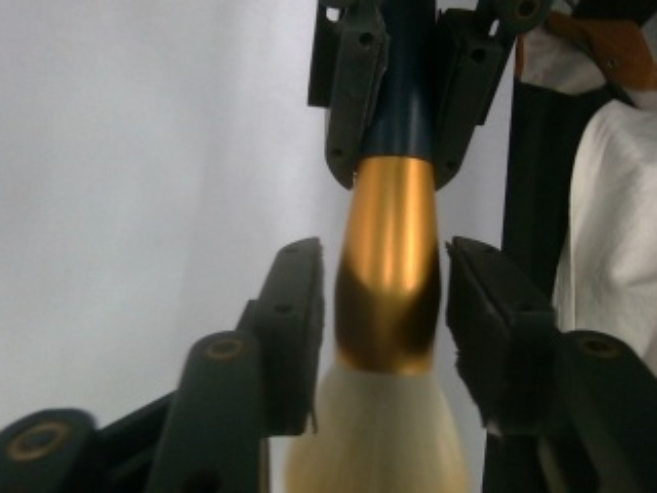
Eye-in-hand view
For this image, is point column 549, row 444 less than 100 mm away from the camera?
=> Yes
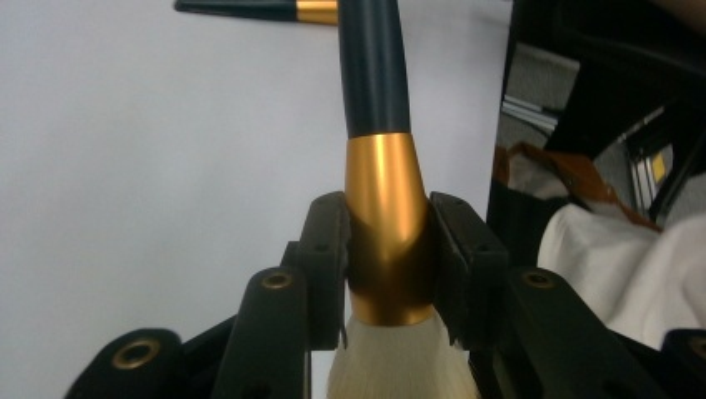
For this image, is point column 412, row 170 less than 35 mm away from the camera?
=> No
